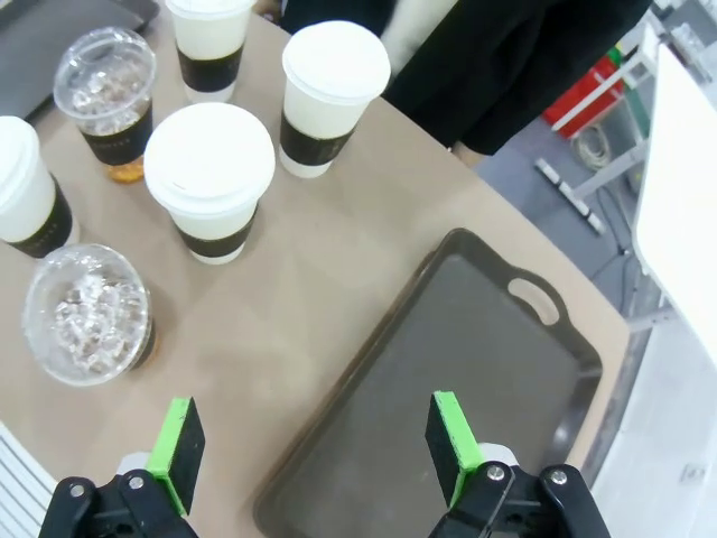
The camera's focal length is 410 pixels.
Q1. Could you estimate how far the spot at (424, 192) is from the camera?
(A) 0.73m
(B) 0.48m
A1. (B)

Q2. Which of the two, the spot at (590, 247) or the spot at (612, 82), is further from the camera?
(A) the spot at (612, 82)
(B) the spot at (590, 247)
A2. (B)

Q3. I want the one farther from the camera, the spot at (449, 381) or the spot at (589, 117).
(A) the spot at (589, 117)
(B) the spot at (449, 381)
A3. (A)

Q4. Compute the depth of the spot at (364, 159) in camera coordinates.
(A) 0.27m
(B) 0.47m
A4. (B)

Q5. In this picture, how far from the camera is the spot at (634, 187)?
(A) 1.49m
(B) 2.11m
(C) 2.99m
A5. (B)

